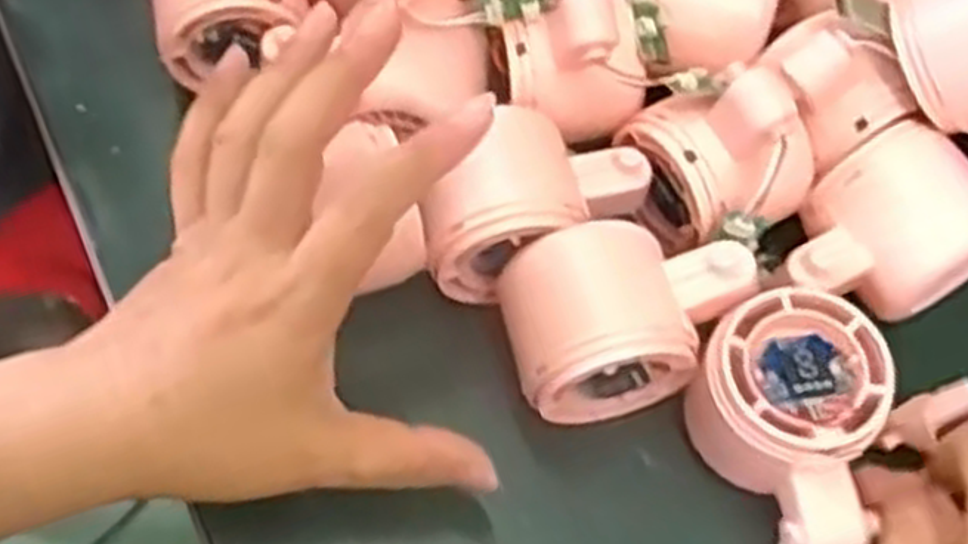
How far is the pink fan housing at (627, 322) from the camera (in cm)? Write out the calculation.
Edges: (496, 286), (758, 286)
True span ≈ 8.9 cm
Span in pixels = 758 − 496 = 262 px
Focal length ≈ 1150 px
Depth = focal length × true span ÷ span in pixels = 1150 × 8.9 ÷ 262 = 39.1 cm
